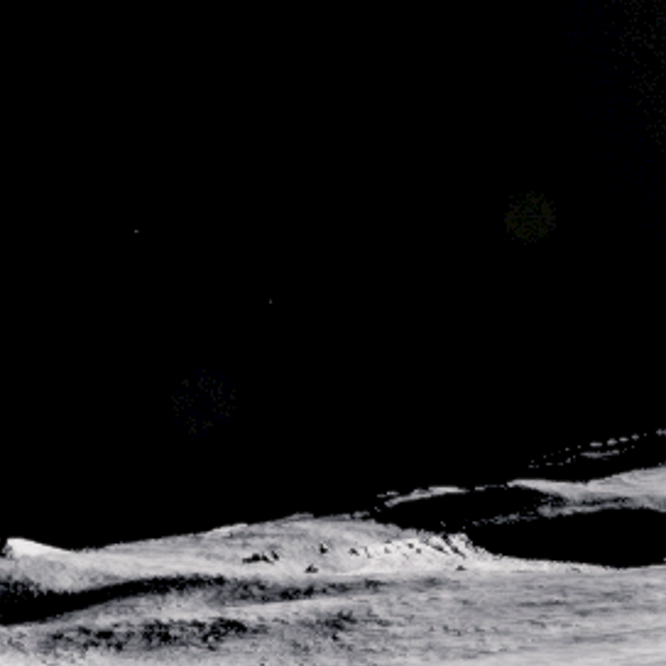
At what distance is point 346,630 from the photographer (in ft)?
178

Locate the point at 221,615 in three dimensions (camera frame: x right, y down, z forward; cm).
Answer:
(-859, 2300, 6564)

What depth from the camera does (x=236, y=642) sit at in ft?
181

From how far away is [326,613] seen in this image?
62003mm

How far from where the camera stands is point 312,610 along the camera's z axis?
2510 inches

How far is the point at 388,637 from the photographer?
48.7 metres

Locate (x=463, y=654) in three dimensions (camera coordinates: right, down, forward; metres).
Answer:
(6.27, 14.88, 36.47)

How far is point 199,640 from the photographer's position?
189 ft

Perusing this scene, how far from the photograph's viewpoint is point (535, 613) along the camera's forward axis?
50.9 metres

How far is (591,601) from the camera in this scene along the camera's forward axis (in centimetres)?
5310

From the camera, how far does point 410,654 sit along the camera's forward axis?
1607 inches
